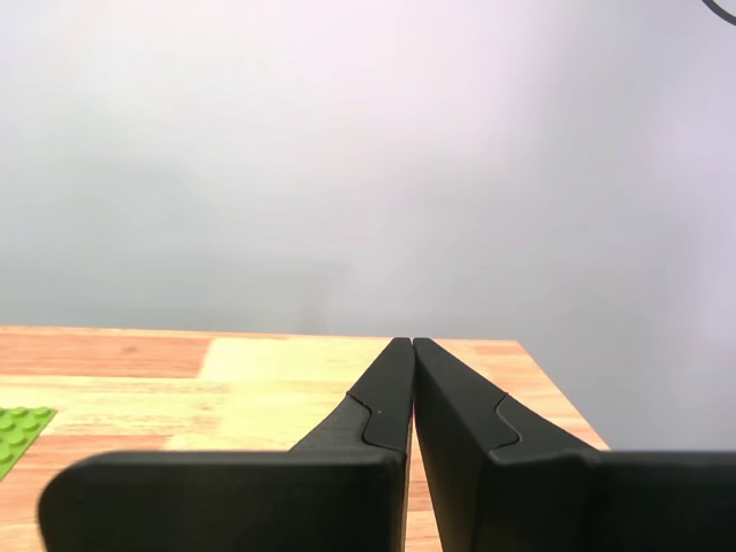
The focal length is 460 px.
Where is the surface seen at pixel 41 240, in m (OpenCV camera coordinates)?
(-0.696, -0.073, 0.937)

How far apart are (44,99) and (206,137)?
0.970 ft

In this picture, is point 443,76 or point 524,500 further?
point 443,76

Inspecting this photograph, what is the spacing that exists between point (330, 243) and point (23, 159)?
2.042 ft

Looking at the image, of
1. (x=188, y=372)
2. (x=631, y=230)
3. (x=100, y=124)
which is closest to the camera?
(x=188, y=372)

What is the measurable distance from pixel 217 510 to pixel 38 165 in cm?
109.6

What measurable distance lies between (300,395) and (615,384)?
3.658 ft

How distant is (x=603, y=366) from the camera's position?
1.213 metres

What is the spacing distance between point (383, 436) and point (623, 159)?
114.2cm

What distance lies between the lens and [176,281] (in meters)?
1.008

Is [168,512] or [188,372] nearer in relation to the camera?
[168,512]

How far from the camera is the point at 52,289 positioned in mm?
978

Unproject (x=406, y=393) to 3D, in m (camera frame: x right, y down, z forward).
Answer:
(0.005, 0.019, 0.074)

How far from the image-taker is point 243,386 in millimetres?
420

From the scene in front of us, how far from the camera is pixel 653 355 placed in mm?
1217

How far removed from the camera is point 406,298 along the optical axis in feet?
3.561

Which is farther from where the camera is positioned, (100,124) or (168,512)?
(100,124)

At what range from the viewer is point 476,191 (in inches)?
39.69

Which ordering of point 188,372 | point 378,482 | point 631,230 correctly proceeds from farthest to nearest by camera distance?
1. point 631,230
2. point 188,372
3. point 378,482

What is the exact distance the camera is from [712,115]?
100.2 centimetres

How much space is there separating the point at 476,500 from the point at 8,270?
1.190 meters

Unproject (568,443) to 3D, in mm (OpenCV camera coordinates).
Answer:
(26, 23, 61)

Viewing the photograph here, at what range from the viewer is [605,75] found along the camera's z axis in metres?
0.948
